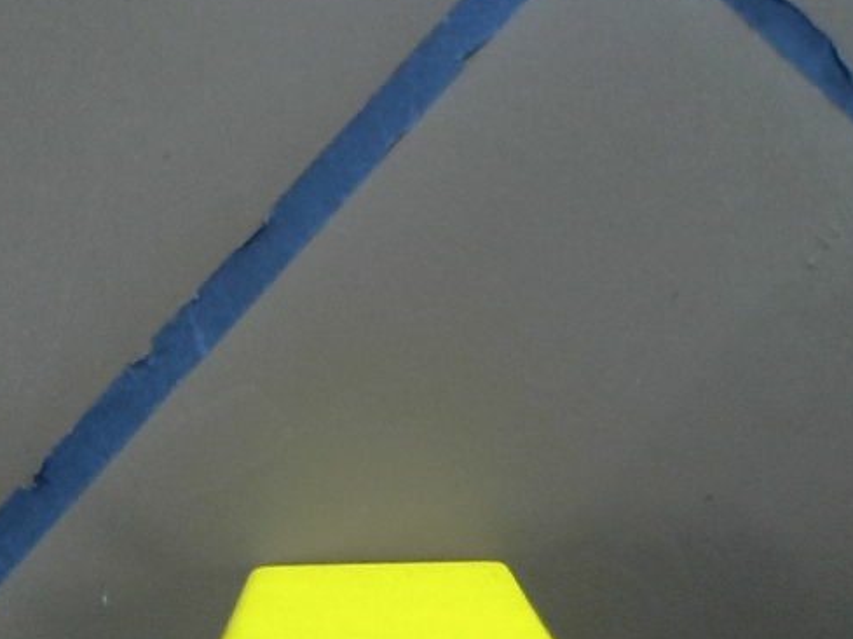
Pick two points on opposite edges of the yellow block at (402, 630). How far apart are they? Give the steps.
Physical size ≈ 5.0 cm
Edges: (224, 630), (548, 630)
Size in the image = 548 - 224 = 324 px
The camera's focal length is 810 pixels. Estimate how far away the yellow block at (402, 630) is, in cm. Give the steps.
Depth = focal length × physical size / size in the image = 810 × 5.0 / 324 = 12.5 cm
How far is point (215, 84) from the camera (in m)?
0.158
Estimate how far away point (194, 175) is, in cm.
15.8
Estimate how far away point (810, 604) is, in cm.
16.0
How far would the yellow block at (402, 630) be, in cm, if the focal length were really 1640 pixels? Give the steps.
Depth = focal length × physical size / size in the image = 1640 × 5.0 / 324 = 25.3 cm
